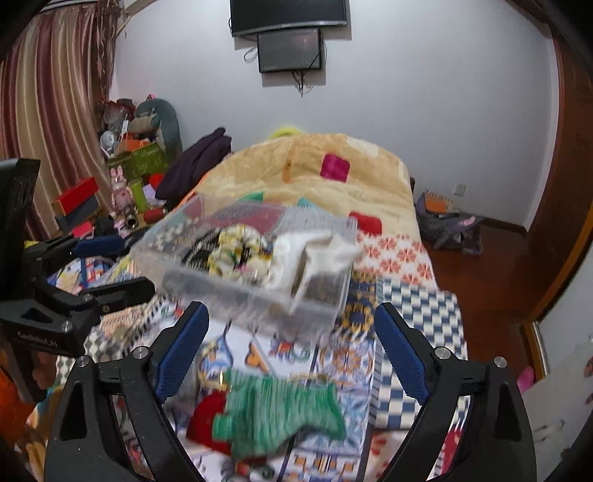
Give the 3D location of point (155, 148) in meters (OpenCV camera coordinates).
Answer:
(-1.021, -0.747, 1.420)

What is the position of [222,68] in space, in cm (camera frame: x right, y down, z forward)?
(-46.7, -123.5, 119.5)

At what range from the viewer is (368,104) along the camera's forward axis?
117.3cm

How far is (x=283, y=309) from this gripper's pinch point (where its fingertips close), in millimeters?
79

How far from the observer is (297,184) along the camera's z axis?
0.649m

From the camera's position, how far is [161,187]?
0.830 m

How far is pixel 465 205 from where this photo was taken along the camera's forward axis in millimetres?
1369

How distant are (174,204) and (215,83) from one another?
107.8 cm

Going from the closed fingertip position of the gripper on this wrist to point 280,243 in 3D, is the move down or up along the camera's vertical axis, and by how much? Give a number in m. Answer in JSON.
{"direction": "up", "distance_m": 0.040}

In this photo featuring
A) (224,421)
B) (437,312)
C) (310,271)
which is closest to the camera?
(224,421)

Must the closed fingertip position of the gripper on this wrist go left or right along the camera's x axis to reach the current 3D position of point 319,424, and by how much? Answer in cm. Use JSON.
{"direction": "right", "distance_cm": 2.3}

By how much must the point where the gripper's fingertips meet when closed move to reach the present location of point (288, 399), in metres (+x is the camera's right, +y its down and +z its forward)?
(-0.002, 0.087, 0.025)

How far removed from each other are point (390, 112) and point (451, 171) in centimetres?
60.9

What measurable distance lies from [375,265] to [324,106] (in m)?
1.259

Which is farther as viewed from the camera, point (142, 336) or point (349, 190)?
point (349, 190)

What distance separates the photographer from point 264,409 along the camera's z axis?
145 mm

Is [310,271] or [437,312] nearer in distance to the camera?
[310,271]

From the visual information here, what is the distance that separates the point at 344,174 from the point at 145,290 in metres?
0.653

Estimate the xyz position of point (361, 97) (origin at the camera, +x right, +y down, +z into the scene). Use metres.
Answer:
(0.447, -0.923, 1.158)

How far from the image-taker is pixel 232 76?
4.022 ft

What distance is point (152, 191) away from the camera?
1.067 m

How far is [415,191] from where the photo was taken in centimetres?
144.6

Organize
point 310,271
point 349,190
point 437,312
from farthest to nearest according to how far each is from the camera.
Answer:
point 349,190
point 437,312
point 310,271

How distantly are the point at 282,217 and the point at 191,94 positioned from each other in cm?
167.2

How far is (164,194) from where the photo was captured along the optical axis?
827 millimetres

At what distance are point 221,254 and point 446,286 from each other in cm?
115.1

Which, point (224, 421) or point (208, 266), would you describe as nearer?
point (224, 421)
